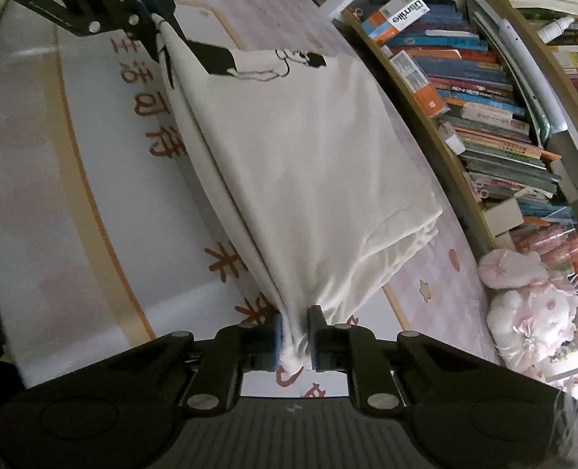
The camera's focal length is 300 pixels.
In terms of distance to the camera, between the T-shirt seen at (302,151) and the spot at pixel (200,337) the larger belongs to the T-shirt seen at (302,151).
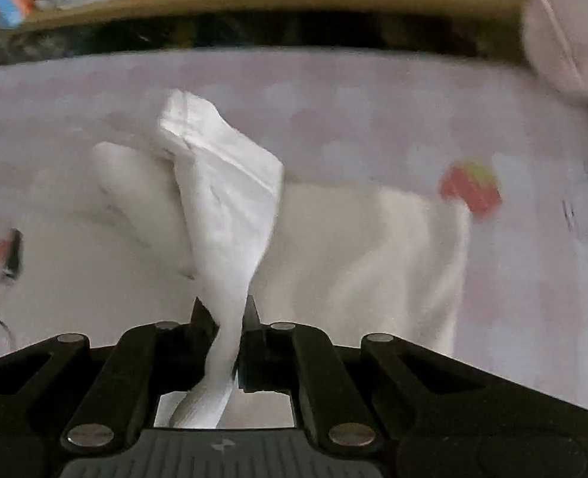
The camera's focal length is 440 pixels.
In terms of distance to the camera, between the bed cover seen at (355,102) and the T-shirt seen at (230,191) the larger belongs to the bed cover.
